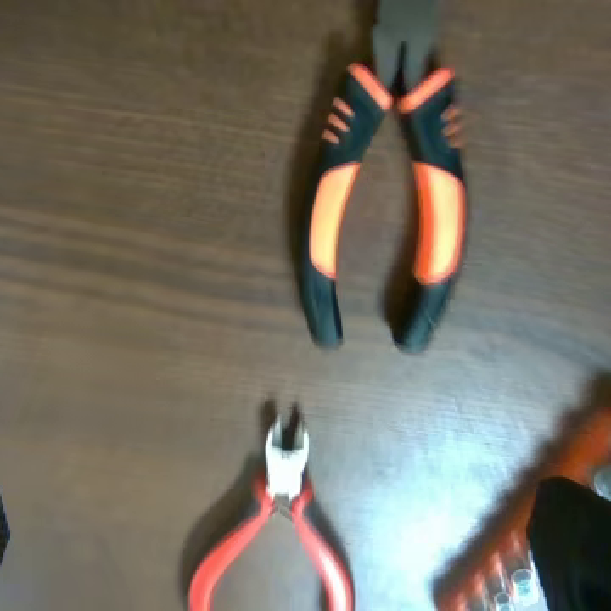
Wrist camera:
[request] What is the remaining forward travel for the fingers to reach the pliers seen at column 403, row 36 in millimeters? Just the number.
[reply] 111
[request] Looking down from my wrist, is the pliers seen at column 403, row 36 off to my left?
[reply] Nope.
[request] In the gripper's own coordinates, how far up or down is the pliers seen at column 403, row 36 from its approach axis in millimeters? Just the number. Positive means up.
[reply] 76
